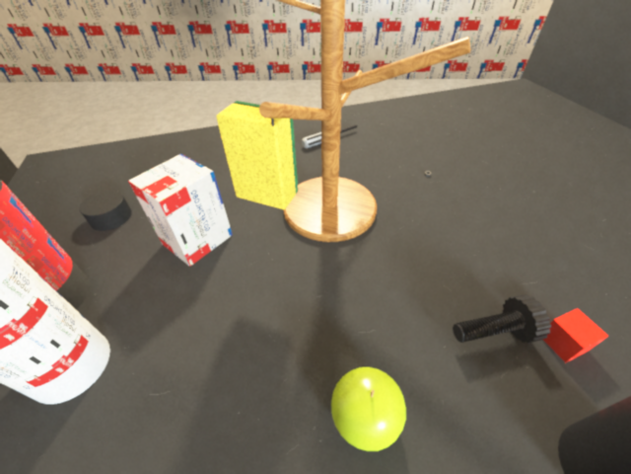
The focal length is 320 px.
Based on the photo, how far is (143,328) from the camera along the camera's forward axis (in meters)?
0.366

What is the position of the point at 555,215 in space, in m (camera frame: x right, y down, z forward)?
(0.364, -0.032, 0.482)

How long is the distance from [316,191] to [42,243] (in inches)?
13.79

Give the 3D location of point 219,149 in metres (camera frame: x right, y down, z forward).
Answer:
(-0.192, -0.175, 0.635)

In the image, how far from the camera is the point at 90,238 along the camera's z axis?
46.9 cm

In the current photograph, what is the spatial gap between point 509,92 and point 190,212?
828 mm

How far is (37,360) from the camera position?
267mm

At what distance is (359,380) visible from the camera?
26.7 cm

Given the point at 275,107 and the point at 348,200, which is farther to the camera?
the point at 348,200

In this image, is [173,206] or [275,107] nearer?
[275,107]

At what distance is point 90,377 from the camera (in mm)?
319

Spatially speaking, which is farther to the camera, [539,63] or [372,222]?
[539,63]

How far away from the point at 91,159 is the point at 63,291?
0.365 m

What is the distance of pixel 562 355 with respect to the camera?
329mm

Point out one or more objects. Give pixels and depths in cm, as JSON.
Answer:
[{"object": "block", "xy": [573, 335], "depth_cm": 31.4}, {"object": "box", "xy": [183, 206], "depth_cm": 37.6}, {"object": "bolt", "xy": [518, 319], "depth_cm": 33.0}, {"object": "sponge", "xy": [259, 154], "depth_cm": 29.7}]

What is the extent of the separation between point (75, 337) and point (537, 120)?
2.886 ft

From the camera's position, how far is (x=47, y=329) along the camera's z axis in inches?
10.49

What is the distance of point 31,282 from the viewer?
25.3 centimetres
